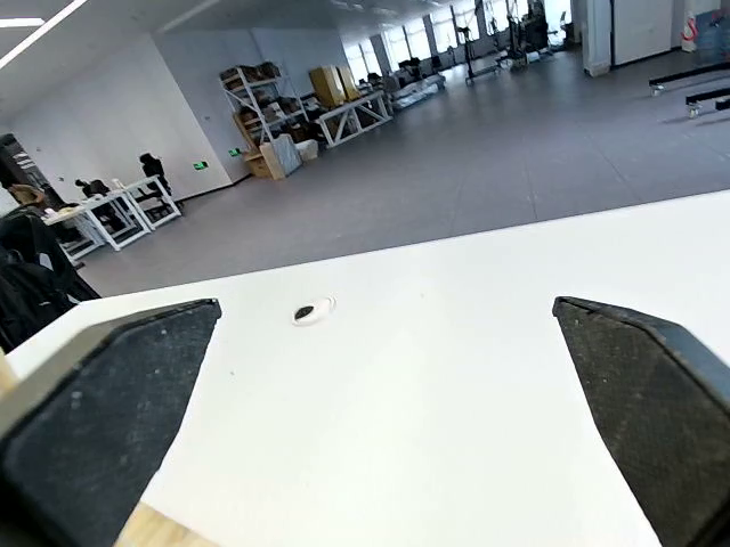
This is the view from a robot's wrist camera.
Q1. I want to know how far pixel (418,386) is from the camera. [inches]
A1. 11.6 in

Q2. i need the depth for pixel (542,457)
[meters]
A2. 0.218 m

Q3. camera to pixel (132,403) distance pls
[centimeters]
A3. 6.9 cm

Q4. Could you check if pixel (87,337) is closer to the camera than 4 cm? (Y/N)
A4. N

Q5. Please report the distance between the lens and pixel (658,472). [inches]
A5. 2.5 in

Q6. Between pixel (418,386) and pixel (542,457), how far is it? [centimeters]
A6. 10.6 cm

